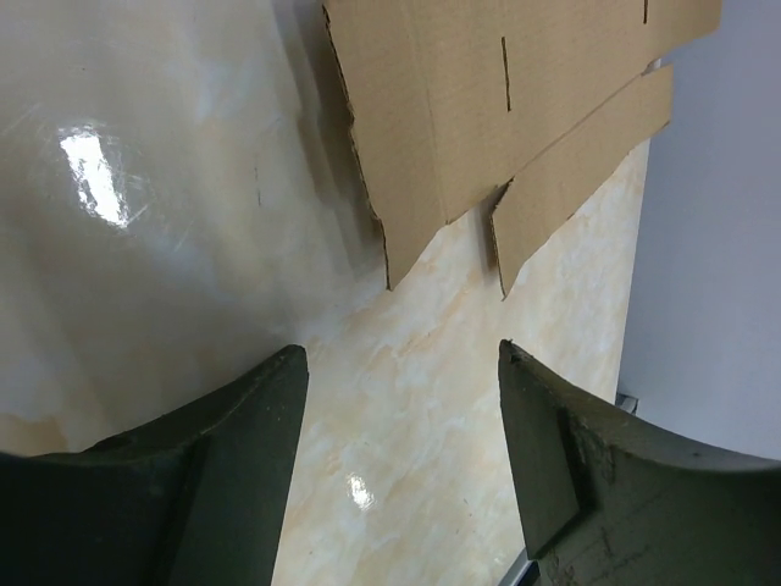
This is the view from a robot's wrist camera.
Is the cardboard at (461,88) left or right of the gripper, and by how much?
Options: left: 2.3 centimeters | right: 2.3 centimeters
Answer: right: 2.3 centimeters
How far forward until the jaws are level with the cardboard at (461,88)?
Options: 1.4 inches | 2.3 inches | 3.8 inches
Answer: 3.8 inches
